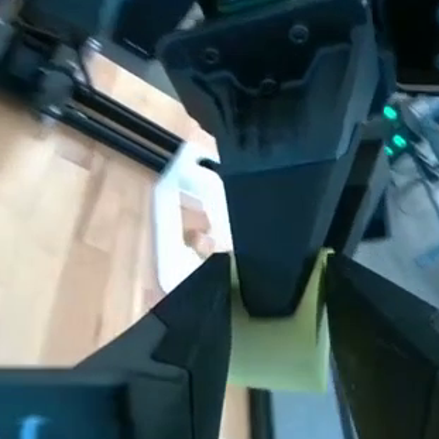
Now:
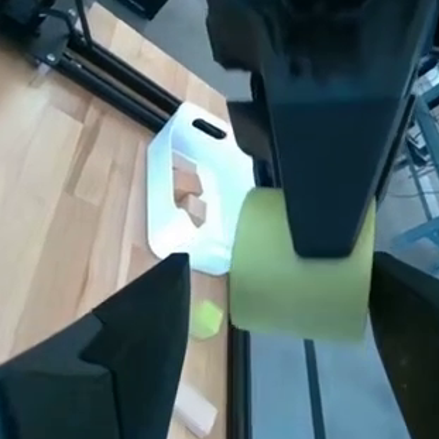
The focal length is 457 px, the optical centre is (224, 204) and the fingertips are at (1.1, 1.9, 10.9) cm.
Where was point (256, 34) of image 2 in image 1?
[211, 112]
